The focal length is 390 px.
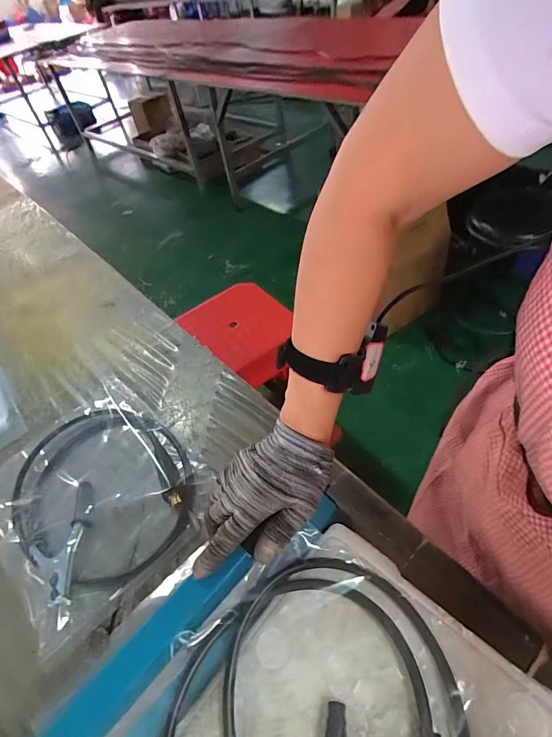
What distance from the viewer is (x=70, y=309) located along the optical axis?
0.818m

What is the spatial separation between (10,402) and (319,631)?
59.7 cm

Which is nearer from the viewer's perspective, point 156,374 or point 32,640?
point 32,640

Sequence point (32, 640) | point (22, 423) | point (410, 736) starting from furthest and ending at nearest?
point (22, 423) → point (32, 640) → point (410, 736)

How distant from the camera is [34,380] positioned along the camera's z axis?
688 mm

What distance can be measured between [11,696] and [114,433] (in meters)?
0.299

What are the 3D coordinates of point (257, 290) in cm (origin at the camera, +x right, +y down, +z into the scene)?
(-5.1, -21.8, 111.8)

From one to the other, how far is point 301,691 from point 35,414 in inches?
21.79

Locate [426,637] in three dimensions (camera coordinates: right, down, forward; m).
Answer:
(0.124, 0.221, 0.312)

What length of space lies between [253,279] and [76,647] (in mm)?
1842

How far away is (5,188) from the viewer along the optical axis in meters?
1.307

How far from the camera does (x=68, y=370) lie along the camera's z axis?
2.272 feet

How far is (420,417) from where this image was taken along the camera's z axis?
1443mm

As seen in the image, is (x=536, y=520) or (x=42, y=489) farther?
(x=42, y=489)

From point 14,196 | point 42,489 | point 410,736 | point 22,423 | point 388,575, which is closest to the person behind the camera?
point 410,736

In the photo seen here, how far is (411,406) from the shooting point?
4.815 feet

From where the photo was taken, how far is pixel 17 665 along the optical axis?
1.337 feet

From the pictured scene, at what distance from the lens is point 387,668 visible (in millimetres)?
307

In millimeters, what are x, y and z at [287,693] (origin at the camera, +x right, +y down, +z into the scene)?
(10, 261, 307)

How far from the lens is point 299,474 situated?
1.080 feet

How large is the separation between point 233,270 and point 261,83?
839mm

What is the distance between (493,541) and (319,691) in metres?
0.203
